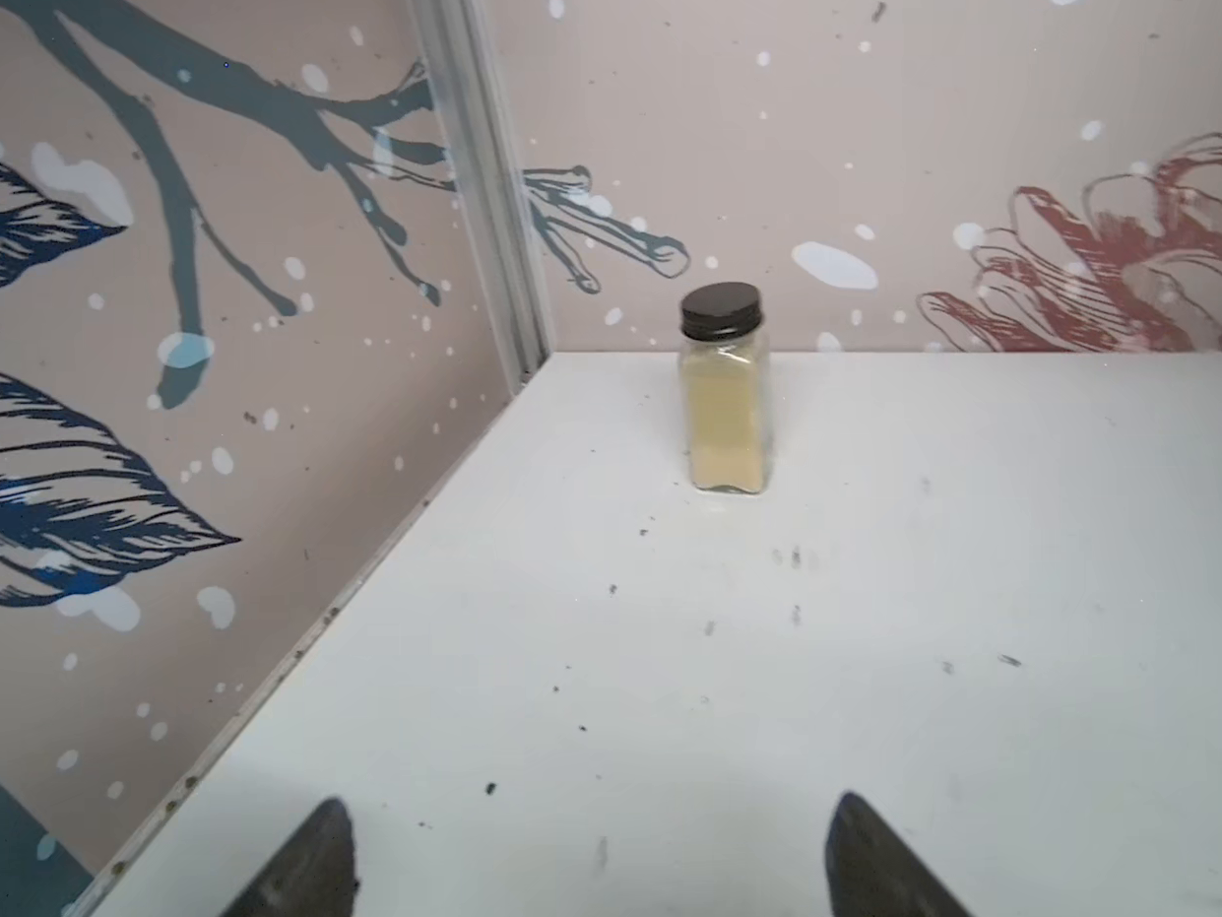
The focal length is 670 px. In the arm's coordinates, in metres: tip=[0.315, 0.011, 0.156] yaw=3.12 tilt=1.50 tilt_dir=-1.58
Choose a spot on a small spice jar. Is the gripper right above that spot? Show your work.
Small spice jar: pixel (722, 312)
Where the gripper would land: below the picture
Error right in the picture: about 0.068 m
Error up in the picture: about 0.267 m
Picture right, in the arm's axes = (cos(yaw), sin(yaw)) = (cos(3.12), sin(3.12)) = (-1.000, 0.022)
Picture up, in the arm's axes = (-sin(yaw), cos(yaw)) = (-0.022, -1.000)
Move = error right * picture right + error up * picture up = 0.068 * (-1.000, 0.022) + 0.267 * (-0.022, -1.000) = (-0.074, -0.266) m
Target = tip + move = (0.315, 0.011) + (-0.074, -0.266) = (0.241, -0.255) m
Length of the move = sqrt((-0.074)^2 + (-0.266)^2) = 0.276 m
Lined up (within 0.02 m)? 0.276 >= 0.02, so no
